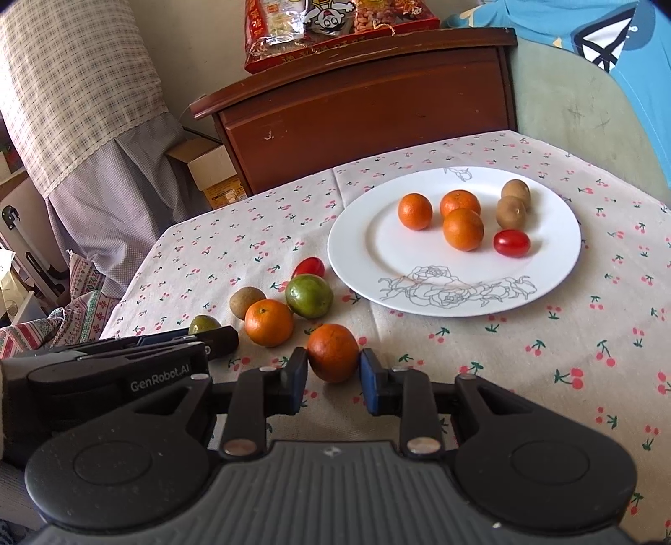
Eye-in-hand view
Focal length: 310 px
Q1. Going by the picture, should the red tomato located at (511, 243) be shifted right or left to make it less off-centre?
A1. Left

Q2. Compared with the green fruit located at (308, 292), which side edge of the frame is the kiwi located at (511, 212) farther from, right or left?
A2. Left

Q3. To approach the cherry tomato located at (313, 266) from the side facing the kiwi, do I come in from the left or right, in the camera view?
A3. Right

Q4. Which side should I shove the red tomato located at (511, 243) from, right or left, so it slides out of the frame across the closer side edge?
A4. Left

